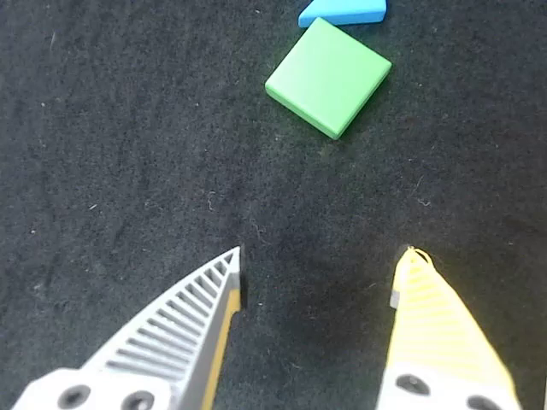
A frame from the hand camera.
The green square width in cm?
3.6

